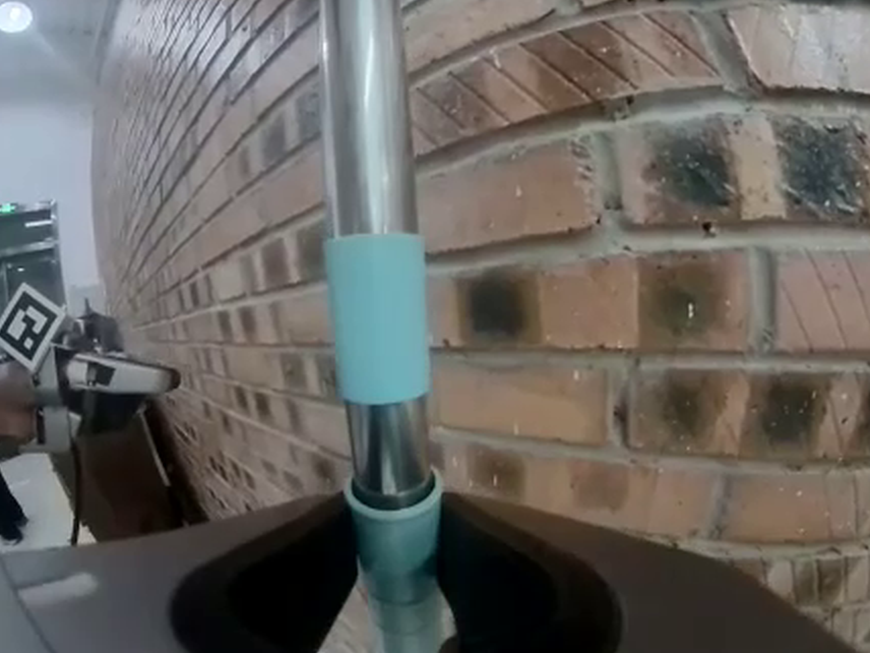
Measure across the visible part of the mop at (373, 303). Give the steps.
Actual span ~ 2.3 cm
Edge pixels: (330, 306), (424, 300)
Apparent span = sqrt((424 - 330)**2 + (306 - 300)**2) = 94 px
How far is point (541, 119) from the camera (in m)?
0.132
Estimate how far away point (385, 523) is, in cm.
8.4
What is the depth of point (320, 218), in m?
0.247
